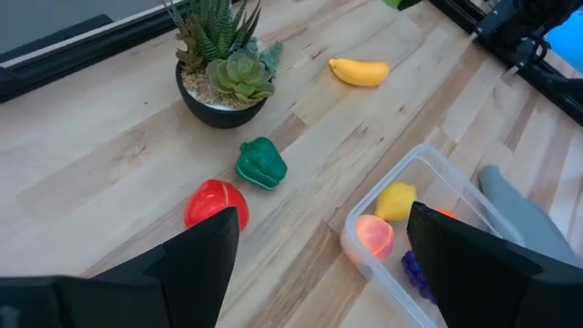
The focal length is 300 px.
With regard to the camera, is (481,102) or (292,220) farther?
(481,102)

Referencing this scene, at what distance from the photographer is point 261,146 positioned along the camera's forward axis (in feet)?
1.025

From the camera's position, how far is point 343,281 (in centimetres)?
32.0

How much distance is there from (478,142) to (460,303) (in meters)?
0.491

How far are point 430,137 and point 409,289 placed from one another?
9.28 inches

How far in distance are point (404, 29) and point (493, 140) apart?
26.1cm

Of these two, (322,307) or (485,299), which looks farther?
(322,307)

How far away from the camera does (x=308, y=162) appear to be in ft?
1.219

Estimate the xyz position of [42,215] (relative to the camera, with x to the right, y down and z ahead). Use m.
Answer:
(-0.228, 0.044, 0.264)

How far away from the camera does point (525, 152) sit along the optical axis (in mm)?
510

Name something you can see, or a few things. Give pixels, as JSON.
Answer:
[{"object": "red fruit", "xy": [216, 204]}]

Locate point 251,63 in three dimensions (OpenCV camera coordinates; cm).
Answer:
(-4.4, -10.9, 30.8)

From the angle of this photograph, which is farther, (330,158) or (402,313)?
(330,158)

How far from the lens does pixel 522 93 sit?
59.0cm

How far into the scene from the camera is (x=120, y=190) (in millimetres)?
293

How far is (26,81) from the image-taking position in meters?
0.300

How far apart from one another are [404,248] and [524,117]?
1.347 feet

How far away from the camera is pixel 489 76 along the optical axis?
22.87 inches
